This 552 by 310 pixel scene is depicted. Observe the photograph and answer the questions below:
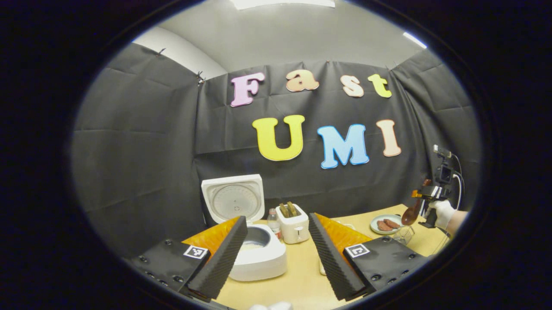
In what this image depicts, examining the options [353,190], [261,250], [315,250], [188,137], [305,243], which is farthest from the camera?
[188,137]

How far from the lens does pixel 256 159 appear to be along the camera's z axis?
955mm

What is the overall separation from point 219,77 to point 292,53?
1.717 meters

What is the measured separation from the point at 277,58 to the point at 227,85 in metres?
1.795

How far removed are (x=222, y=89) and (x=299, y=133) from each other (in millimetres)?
827

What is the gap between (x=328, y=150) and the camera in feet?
2.858

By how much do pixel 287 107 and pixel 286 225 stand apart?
2.797ft

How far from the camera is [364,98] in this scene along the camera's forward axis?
792mm

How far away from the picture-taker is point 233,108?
1000 mm

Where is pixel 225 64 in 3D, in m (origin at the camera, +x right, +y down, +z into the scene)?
(-1.069, -2.195, 2.103)

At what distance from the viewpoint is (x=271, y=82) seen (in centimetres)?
96.2

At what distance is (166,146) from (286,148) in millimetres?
850

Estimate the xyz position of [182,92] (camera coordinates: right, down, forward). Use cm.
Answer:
(-80.2, -62.6, 84.7)

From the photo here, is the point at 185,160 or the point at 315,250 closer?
the point at 315,250

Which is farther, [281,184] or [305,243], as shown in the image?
[281,184]

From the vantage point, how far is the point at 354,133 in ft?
2.694

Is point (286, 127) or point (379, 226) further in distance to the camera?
point (286, 127)

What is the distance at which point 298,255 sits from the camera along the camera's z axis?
0.475 meters

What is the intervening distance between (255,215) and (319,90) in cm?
101.9

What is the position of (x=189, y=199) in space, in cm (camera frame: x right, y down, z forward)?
(-65.5, 36.5, 84.8)

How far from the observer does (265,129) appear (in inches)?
37.26

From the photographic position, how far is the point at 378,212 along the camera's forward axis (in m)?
0.682

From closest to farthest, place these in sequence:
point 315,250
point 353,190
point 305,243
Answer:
1. point 315,250
2. point 305,243
3. point 353,190
